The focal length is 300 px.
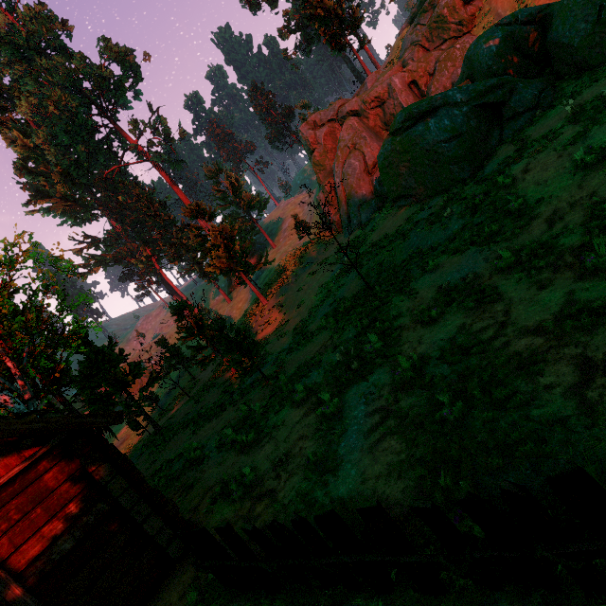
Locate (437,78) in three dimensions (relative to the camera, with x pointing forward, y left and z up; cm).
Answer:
(2428, -1081, 1802)

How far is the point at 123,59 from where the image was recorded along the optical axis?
148 ft

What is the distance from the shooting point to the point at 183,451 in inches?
475

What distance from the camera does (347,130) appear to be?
2758 cm

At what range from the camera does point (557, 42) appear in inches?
593

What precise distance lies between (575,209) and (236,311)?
42.3 meters

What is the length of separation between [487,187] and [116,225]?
64.3 meters

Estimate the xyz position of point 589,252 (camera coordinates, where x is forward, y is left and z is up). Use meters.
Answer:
(6.08, -5.75, 1.02)

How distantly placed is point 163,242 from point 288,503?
53.1 metres

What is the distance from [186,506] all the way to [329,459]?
5218 millimetres

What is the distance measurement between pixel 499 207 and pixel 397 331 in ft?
20.7

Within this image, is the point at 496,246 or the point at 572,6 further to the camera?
the point at 572,6

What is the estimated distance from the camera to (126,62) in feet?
150

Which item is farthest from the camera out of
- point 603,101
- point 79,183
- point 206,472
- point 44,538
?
point 79,183

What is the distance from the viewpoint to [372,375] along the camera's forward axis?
809 centimetres

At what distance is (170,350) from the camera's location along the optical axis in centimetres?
3353

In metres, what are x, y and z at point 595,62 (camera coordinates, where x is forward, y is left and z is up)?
(14.09, -13.59, 11.16)

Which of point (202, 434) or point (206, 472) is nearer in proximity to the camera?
point (206, 472)

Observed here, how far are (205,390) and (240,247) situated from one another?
515 inches

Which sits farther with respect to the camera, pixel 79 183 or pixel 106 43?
pixel 79 183

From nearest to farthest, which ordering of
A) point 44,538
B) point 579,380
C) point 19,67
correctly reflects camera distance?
point 579,380, point 44,538, point 19,67

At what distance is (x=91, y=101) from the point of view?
4984 cm

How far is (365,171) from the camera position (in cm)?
2572
